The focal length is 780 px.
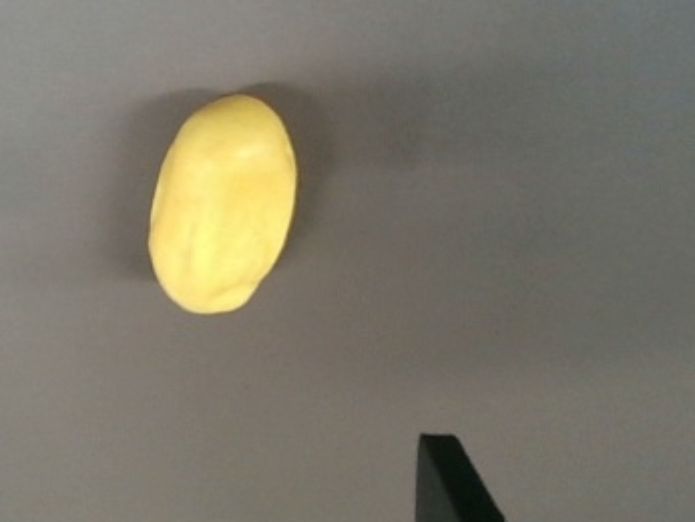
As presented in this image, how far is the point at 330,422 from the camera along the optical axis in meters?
0.408

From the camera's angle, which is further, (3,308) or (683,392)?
(683,392)

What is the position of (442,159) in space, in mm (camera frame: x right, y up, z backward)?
(41, 45, -347)

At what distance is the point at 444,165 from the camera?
0.348 m

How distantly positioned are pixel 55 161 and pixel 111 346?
97mm

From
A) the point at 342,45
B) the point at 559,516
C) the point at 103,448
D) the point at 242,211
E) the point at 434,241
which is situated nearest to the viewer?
the point at 242,211

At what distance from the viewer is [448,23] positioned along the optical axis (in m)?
0.317

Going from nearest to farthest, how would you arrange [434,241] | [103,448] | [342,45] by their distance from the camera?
[342,45]
[434,241]
[103,448]

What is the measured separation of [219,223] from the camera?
0.287m

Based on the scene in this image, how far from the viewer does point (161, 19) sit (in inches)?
11.75

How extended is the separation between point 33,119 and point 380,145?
0.149 metres

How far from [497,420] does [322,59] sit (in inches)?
8.36

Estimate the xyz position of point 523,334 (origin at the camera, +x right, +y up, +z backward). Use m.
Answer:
(0.084, -0.035, -0.398)

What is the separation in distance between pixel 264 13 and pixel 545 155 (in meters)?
0.139

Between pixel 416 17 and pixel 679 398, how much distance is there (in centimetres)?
24.8

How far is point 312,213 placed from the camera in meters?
0.350

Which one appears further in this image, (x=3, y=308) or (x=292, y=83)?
(x=3, y=308)

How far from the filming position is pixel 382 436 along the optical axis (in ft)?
1.367

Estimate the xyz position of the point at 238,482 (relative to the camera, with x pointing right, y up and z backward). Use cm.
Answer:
(-5.9, -11.7, -41.9)

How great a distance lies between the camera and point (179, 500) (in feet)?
1.379

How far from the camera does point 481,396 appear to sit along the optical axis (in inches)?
16.25

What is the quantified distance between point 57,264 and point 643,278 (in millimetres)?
275
